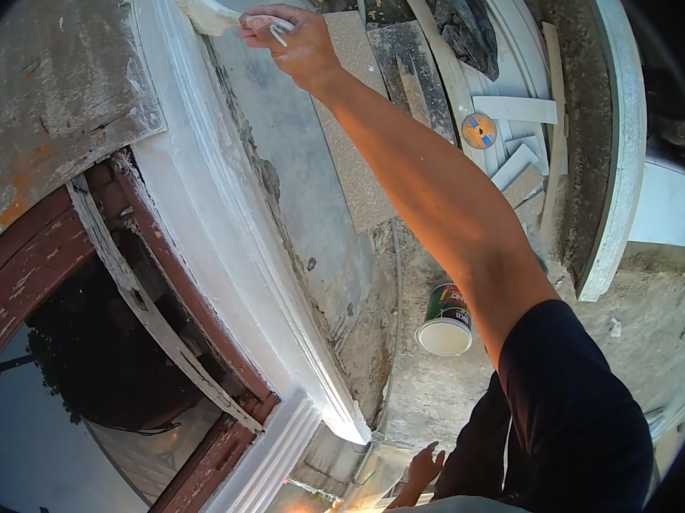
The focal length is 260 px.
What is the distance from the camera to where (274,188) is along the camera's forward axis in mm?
450

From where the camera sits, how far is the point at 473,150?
57.4 cm

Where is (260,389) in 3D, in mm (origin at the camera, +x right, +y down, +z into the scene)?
(-179, 298, 514)

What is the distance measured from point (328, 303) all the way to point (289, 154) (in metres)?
0.351

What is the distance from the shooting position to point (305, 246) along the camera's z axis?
533 millimetres

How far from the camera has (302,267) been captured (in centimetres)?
52.6

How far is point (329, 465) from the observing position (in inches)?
62.85

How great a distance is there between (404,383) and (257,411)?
1.147 m

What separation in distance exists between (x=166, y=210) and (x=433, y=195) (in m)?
0.348

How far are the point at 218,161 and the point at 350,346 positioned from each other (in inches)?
24.21

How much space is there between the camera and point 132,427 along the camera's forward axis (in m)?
0.511

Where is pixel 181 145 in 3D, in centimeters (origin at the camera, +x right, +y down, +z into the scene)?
(-21.8, -15.8, 28.9)

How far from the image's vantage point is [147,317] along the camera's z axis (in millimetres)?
284

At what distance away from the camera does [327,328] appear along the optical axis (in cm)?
62.5

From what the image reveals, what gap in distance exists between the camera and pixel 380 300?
938 millimetres

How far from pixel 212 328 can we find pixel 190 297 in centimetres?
7.4

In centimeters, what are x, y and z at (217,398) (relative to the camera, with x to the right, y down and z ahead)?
(-22.5, 26.3, 39.3)
